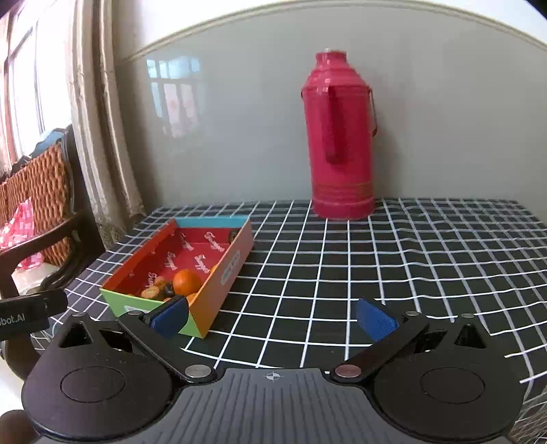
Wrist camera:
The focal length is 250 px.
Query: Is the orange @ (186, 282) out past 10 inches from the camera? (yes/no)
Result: Yes
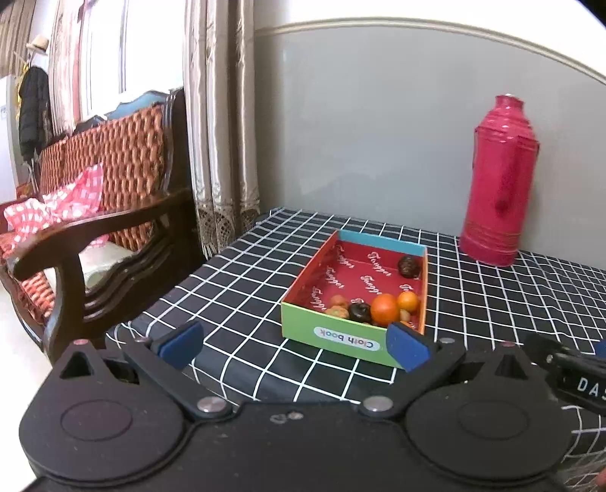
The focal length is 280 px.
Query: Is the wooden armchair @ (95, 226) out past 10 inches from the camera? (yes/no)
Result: Yes
